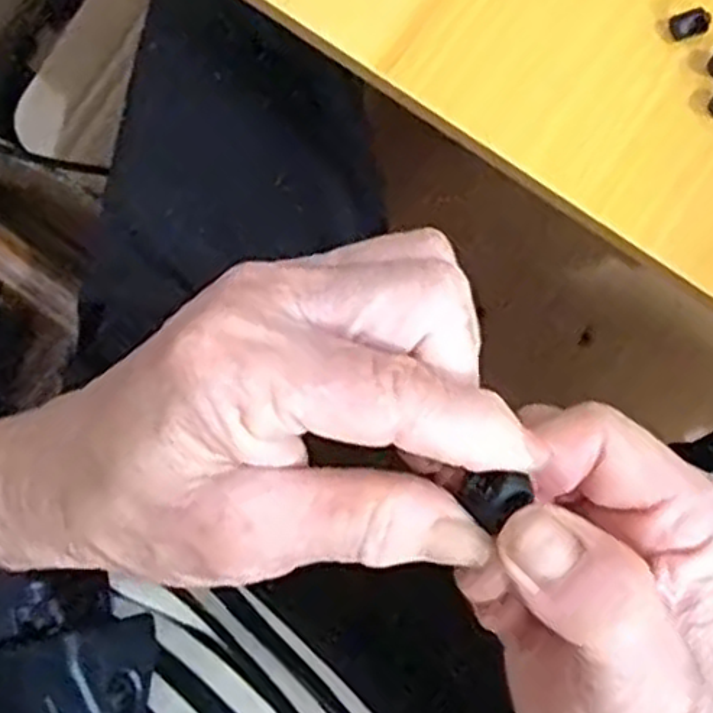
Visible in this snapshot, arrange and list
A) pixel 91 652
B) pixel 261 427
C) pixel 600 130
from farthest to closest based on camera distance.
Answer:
pixel 600 130, pixel 91 652, pixel 261 427

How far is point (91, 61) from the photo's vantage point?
59.7 centimetres

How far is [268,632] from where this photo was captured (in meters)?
0.318

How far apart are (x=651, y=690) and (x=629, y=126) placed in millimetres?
195

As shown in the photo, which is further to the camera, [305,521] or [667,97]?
[667,97]

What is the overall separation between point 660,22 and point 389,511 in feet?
0.721

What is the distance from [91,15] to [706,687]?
0.534 metres

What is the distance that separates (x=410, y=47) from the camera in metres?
0.331

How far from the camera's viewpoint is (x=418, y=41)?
13.00 inches

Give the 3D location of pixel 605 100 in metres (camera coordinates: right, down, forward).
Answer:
(0.090, -0.093, 0.320)

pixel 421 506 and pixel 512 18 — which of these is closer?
pixel 421 506

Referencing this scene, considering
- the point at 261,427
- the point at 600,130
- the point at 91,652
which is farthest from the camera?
the point at 600,130

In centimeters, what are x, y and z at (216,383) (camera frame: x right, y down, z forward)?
(-2.9, 0.5, 19.9)

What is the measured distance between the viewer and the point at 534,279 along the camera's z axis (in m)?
0.339

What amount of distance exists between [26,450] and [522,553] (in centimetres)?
12.4

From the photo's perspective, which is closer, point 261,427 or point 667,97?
point 261,427

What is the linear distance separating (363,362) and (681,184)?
17.1 cm

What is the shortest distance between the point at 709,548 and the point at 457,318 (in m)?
0.089

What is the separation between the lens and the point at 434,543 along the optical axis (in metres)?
0.218

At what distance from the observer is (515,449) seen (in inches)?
8.47

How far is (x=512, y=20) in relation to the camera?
0.326 m

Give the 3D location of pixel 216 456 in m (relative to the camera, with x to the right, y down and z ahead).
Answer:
(-0.031, 0.022, 0.212)

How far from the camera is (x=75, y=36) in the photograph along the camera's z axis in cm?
59.1
